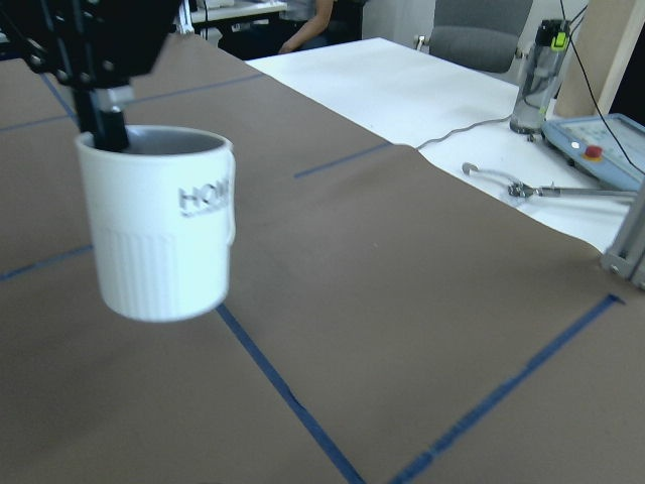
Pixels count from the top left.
direct distance the cup seen at (162, 253)–the surface at (356, 79): 1.139 metres
Euclidean distance the surface at (402, 180) to the surface at (471, 239): 0.153 metres
distance between the surface at (227, 176) and the surface at (301, 439): 0.207 metres
